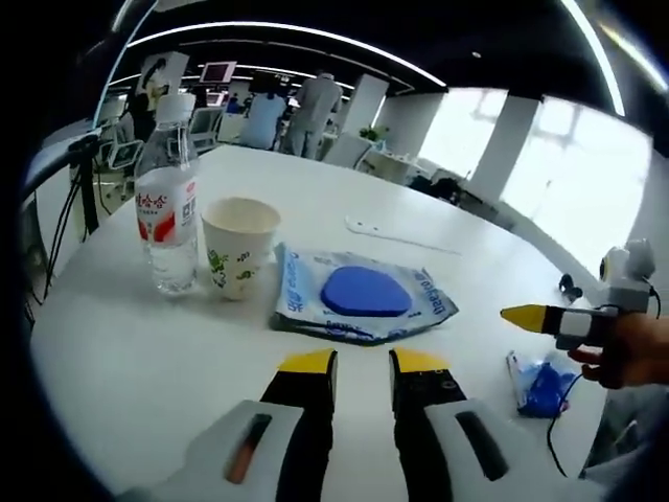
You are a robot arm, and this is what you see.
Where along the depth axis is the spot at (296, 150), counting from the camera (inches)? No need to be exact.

~90 inches

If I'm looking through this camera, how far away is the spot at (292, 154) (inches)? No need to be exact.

~91 inches

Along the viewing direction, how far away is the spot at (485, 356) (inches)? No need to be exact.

~9 inches

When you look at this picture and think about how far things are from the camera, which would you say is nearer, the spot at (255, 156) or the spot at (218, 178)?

the spot at (218, 178)

